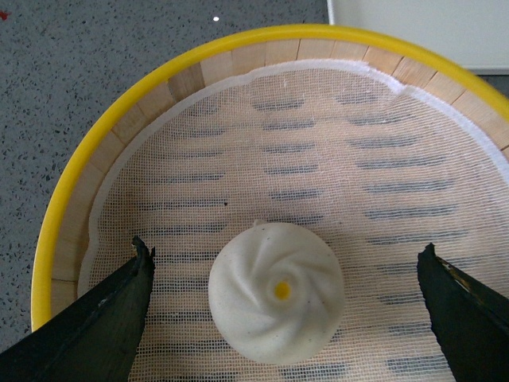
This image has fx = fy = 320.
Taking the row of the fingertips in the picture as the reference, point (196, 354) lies below it.
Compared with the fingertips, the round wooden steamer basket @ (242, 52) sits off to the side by 1.4 centimeters left.
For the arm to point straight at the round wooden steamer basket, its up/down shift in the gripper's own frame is 5.3 centimeters up.
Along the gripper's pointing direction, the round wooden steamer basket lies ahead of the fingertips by 9.0 centimeters.
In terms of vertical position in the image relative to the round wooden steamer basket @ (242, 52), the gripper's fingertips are further down.
